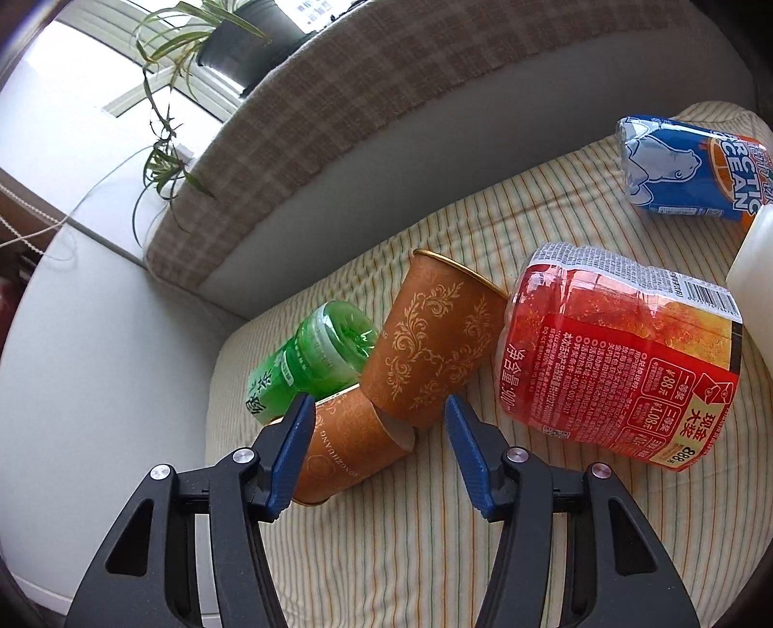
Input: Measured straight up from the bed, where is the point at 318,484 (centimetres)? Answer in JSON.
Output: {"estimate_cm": 4.5}
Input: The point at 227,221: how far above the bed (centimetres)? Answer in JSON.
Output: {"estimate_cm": 9.9}
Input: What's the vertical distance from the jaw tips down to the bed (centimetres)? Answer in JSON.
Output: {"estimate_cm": 6.8}
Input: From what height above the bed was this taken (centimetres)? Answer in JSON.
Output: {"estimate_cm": 17.5}
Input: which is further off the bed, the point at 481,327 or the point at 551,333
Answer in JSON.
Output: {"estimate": "point at 551,333"}
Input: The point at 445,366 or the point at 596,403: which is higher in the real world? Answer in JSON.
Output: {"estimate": "point at 596,403"}
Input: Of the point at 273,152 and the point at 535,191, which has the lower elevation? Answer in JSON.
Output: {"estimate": "point at 535,191"}
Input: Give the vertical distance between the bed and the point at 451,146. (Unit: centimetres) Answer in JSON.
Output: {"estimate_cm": 0.0}
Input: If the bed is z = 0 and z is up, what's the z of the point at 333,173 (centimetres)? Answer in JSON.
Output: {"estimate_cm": 5.0}
